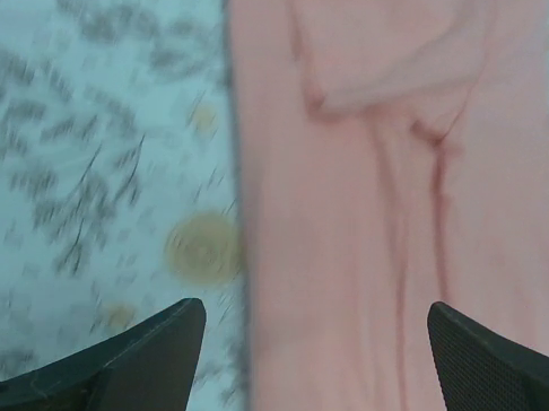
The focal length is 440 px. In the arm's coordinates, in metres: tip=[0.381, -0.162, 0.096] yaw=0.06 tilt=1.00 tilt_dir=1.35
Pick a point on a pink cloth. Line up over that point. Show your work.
Pink cloth: at (394, 98)
Spot straight below the gripper: (245, 302)
Gap right in the image ≈ 0.092 m
Gap up in the image ≈ 0.127 m
Image right, in the arm's axes = (cos(yaw), sin(yaw)) = (cos(0.06), sin(0.06)) = (0.998, 0.060)
Image up, in the arm's axes = (-sin(yaw), cos(yaw)) = (-0.060, 0.998)
Move = gap right · image right + gap up · image up = 0.092 · (0.998, 0.060) + 0.127 · (-0.060, 0.998) = (0.084, 0.132) m
Target = tip + move = (0.381, -0.162) + (0.084, 0.132) = (0.465, -0.030) m
Length of the move = √(0.084² + 0.132²) = 0.156 m
Already lined up (within 0.02 m)? 0.156 ≥ 0.02, so no
